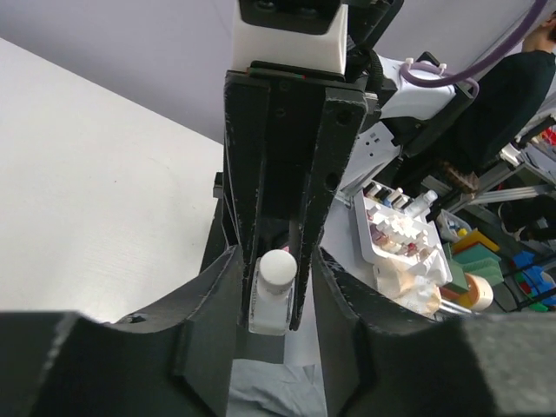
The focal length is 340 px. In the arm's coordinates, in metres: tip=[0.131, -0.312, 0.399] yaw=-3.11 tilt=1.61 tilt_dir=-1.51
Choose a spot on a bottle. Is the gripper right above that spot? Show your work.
Bottle: at (276, 265)
Where the gripper would land: (276, 252)
Offset right in the picture ≈ 0.000 m
Offset up in the picture ≈ -0.007 m
Picture right, in the arm's axes = (cos(yaw), sin(yaw)) = (cos(-3.11), sin(-3.11)) = (-1.000, -0.032)
Picture up, in the arm's axes = (-sin(yaw), cos(yaw)) = (0.032, -1.000)
Move = offset right × picture right + offset up × picture up = 0.000 × (-1.000, -0.032) + (-0.007) × (0.032, -1.000) = (0.000, 0.007) m
New position = tip + move = (0.131, -0.312) + (0.000, 0.007) = (0.131, -0.305) m
Distance to move = √(0.000² + 0.007²) = 0.007 m
Lined up (within 0.02 m)? 0.007 < 0.02, so yes
